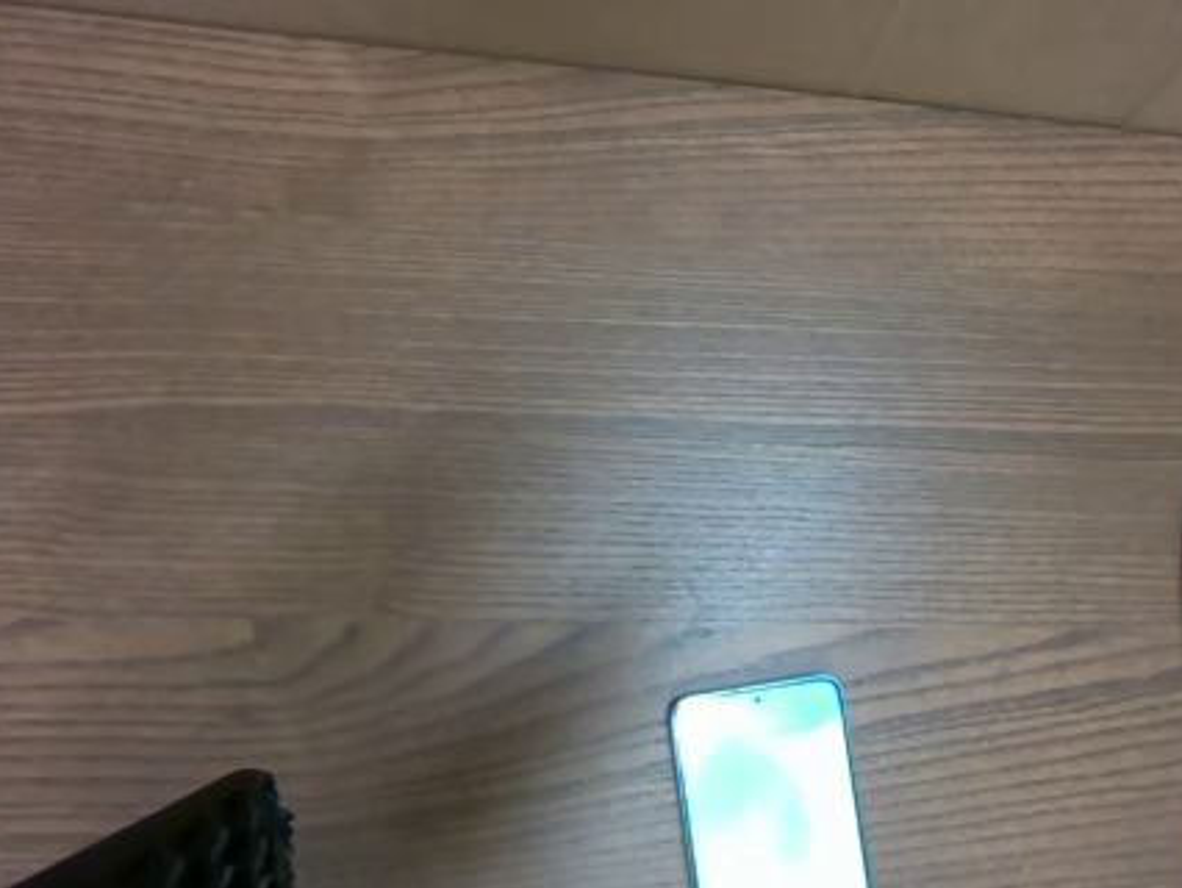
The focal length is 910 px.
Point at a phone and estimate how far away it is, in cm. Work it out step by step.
Pixel: (761, 736)
Endpoints: (693, 858), (858, 835)
Apparent size = sqrt((858 - 693)**2 + (858 - 835)**2) = 167 px
True size ~ 7.1 cm
Distance from the camera = focal length * true size / apparent size = 910 * 7.1 / 167 = 38.7 cm
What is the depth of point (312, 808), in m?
0.360
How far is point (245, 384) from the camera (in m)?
0.375
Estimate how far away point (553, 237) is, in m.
0.406
